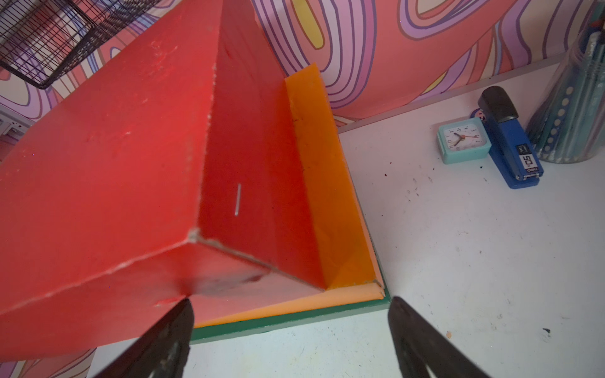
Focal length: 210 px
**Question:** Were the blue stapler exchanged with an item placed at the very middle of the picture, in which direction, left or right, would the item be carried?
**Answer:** right

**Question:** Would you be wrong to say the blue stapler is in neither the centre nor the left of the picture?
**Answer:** no

